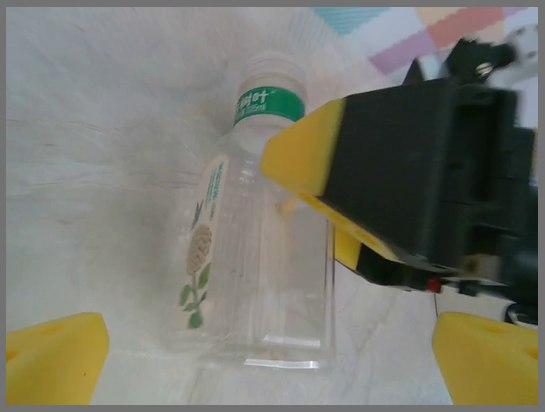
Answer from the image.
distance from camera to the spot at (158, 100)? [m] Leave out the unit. 0.166
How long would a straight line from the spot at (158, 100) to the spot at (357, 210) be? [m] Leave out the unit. 0.121
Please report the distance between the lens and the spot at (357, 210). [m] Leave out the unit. 0.098
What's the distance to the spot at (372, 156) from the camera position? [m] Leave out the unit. 0.100
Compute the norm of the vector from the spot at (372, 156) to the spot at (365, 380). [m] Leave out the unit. 0.243
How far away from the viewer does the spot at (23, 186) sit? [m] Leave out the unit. 0.114
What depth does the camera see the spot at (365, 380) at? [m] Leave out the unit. 0.274
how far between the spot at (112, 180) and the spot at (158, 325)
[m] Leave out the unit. 0.066
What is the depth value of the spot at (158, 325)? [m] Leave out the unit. 0.142
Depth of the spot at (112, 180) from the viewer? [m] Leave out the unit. 0.139
